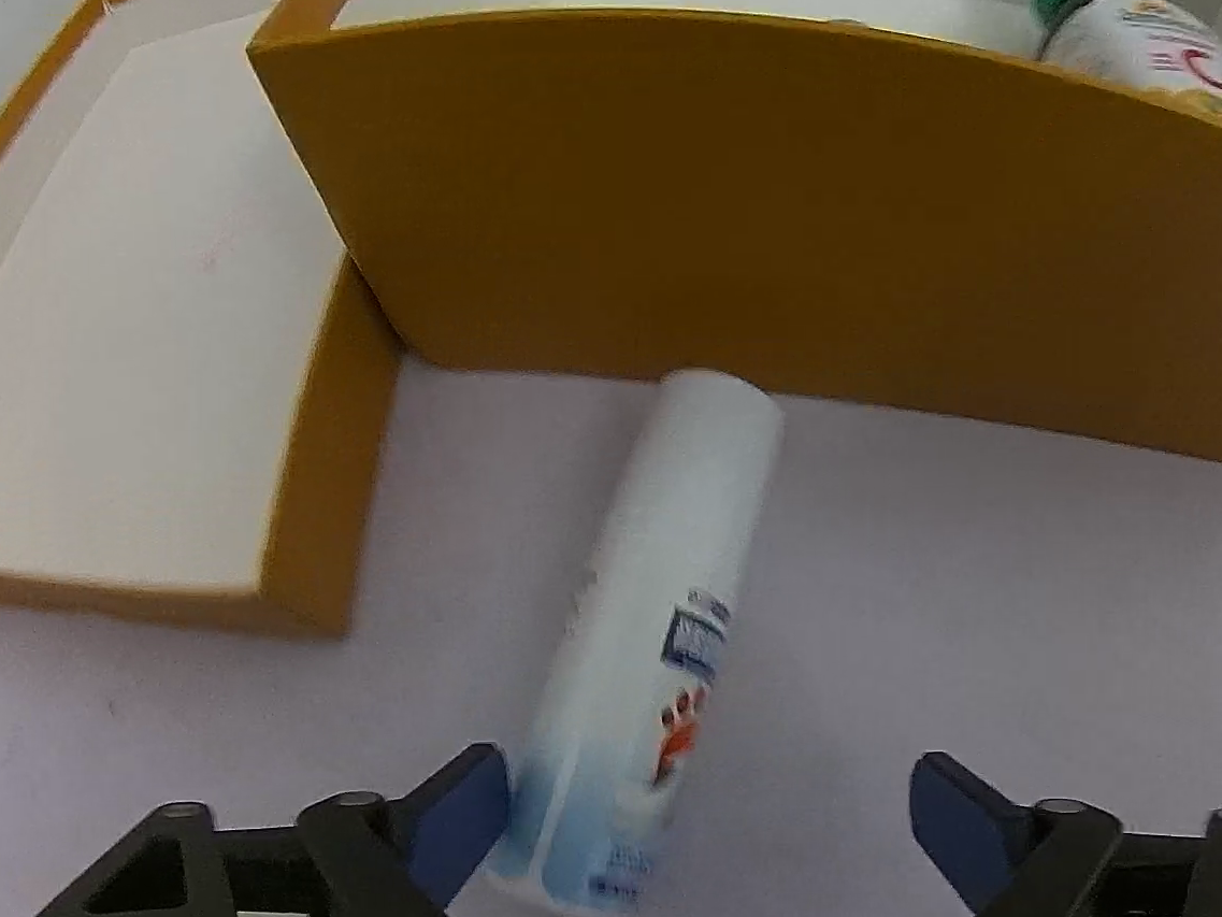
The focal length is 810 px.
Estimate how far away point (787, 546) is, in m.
0.205
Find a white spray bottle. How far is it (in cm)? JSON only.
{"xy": [651, 626], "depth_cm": 16.9}
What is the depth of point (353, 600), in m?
0.199
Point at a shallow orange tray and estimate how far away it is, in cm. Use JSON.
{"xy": [92, 294], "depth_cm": 23.4}
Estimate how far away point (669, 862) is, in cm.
18.2
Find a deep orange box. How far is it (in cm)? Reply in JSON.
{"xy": [844, 239], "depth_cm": 15.7}
